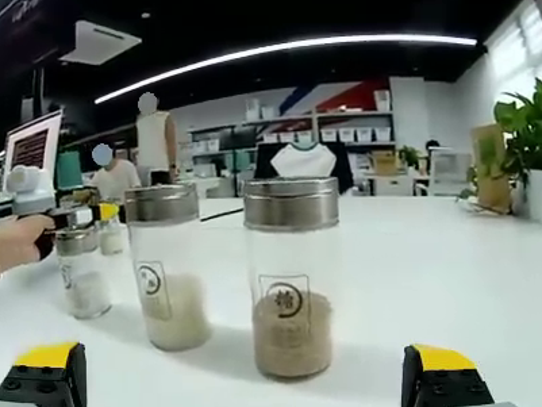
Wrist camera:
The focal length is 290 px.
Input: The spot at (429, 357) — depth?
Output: 83mm
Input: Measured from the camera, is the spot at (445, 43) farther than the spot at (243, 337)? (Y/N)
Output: Y
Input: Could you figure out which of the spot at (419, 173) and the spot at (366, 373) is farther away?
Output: the spot at (419, 173)
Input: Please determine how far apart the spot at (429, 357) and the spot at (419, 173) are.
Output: 3000mm
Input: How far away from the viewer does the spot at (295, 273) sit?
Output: 140mm
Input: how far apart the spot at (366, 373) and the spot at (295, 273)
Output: 87mm
